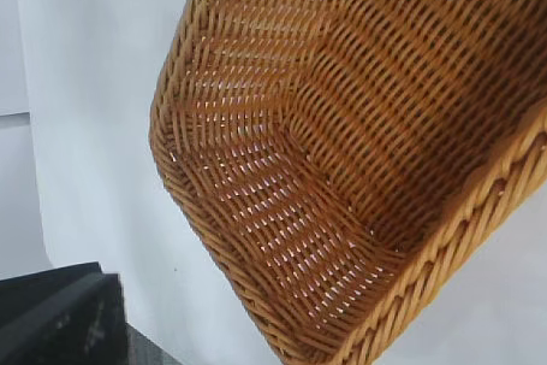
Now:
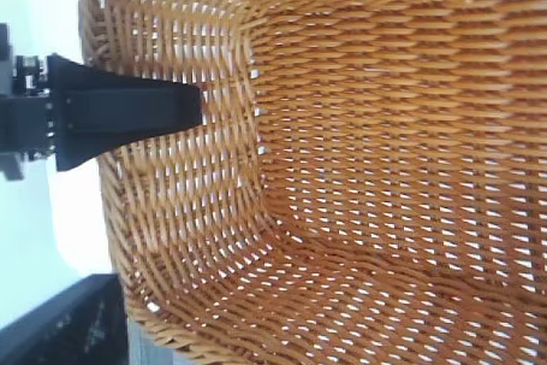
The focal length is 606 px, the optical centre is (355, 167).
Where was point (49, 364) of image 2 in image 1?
on the gripper
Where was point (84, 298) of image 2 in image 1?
on the gripper
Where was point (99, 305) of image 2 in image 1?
on the gripper
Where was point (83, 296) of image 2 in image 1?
on the gripper
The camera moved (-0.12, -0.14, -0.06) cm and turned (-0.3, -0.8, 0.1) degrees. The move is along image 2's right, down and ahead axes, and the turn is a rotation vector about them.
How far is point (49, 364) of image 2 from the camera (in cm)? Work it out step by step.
In image 1: it moves with the camera, so can't triangulate
Depth by eye ≈ 9.1 cm
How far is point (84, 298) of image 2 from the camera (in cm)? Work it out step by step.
In image 1: it moves with the camera, so can't triangulate
Depth by eye ≈ 10.2 cm
